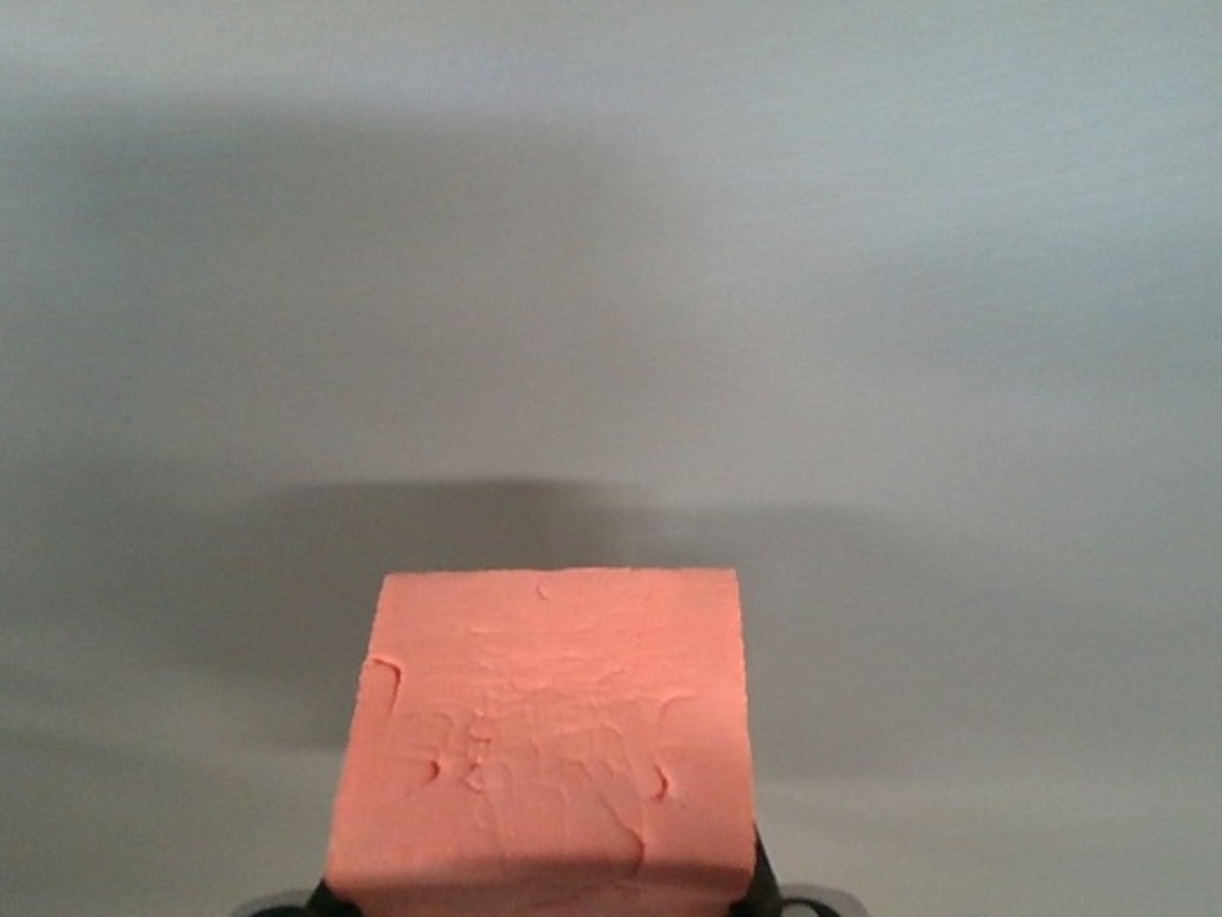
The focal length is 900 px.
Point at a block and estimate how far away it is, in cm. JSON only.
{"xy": [545, 841], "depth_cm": 12.9}
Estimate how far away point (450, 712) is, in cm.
14.6
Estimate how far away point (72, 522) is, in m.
0.225
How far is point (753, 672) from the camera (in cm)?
24.3
